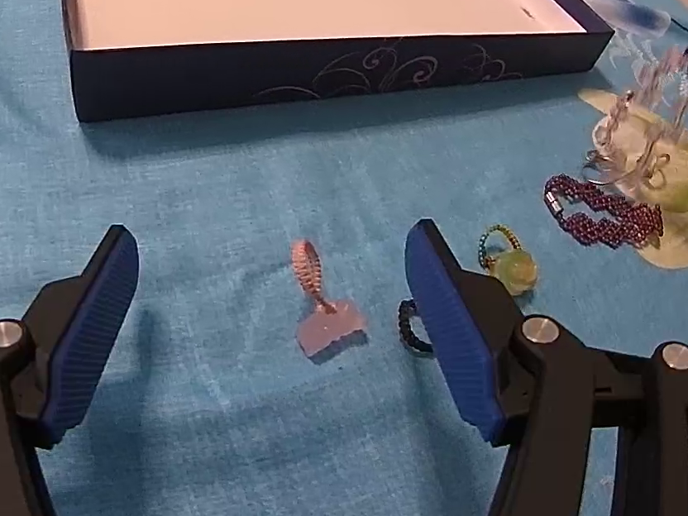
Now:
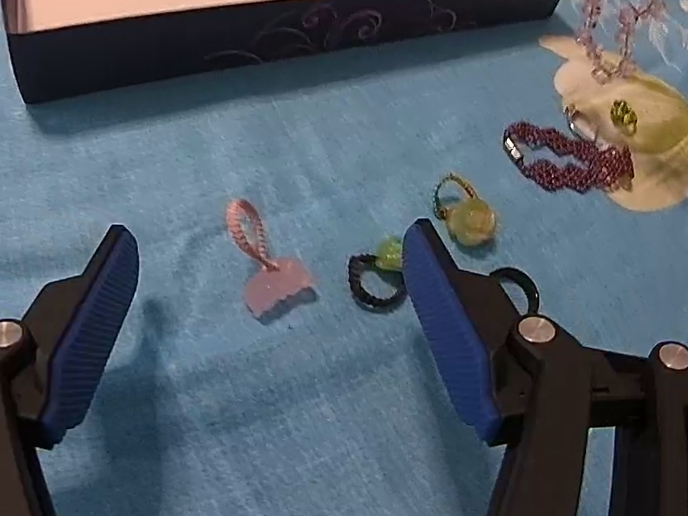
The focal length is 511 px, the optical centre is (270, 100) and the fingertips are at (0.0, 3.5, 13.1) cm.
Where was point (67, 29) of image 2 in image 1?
[130, 50]
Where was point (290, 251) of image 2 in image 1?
[343, 292]
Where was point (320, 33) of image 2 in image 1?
[378, 75]
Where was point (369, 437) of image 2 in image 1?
[410, 476]
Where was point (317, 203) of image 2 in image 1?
[370, 245]
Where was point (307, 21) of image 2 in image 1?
[367, 63]
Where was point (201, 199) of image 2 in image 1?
[258, 235]
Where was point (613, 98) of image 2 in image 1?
[646, 155]
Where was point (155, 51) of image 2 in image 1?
[217, 81]
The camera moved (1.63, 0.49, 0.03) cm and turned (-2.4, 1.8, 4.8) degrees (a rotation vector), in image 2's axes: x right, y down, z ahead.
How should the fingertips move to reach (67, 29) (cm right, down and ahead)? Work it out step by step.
In image 1: (130, 50)
Lens distortion: too large to triangulate
Depth ≈ 15.7 cm
Right of the camera ≈ -6.7 cm
Down from the camera ≈ -2.3 cm
From the fingertips = (right, down, depth) − fingertips = (-6.7, -2.3, 15.7) − (0.0, 3.5, 13.1) = (-6.7, -5.8, 2.6) cm
Would closing now pinch that exact spot? no
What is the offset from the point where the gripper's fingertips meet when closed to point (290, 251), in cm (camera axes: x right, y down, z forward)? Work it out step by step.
In image 1: (343, 292)
Lens distortion: too large to triangulate
Depth ≈ 15.0 cm
Right of the camera ≈ 0.6 cm
Down from the camera ≈ 4.6 cm
From the fingertips = (right, down, depth) − fingertips = (0.6, 4.6, 15.0) − (0.0, 3.5, 13.1) = (0.6, 1.1, 1.9) cm
Would closing now pinch that exact spot? no
